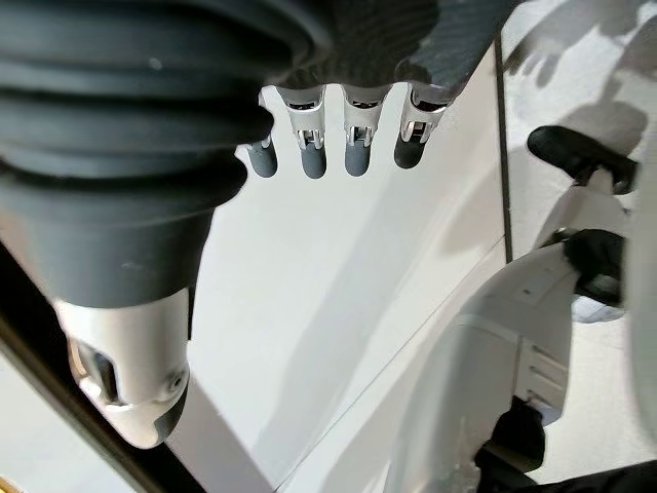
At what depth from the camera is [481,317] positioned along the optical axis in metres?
0.250

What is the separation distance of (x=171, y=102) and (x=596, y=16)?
0.716m

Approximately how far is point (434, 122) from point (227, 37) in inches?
4.63

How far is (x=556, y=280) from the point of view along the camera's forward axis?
28.6 cm

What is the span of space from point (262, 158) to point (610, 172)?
60.4 centimetres

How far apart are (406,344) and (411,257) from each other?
6.07 inches

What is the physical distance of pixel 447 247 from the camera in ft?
1.922

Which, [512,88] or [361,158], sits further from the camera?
[512,88]

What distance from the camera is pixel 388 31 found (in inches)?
2.74

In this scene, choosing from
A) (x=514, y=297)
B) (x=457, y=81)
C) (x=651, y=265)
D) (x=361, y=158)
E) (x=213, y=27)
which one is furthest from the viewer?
(x=514, y=297)

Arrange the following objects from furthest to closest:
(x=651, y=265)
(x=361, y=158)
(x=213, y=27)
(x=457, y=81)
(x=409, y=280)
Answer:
(x=409, y=280) > (x=361, y=158) > (x=651, y=265) > (x=457, y=81) > (x=213, y=27)

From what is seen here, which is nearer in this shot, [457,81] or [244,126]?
[244,126]

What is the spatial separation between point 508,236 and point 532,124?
0.236 m

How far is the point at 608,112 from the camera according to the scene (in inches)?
20.83

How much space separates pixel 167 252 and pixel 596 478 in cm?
22.3

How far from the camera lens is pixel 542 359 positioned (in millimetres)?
223

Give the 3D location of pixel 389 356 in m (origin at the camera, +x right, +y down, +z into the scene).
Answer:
(0.125, 0.156, 0.533)

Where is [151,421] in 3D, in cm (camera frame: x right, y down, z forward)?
(-4.2, 4.1, 8.4)

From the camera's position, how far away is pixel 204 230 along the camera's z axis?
69 millimetres

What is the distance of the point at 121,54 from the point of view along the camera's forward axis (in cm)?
4.3

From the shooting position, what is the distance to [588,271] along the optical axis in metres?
0.291

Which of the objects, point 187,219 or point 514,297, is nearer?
point 187,219

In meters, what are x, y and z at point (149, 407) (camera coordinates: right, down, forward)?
(-0.041, 0.036, 0.081)
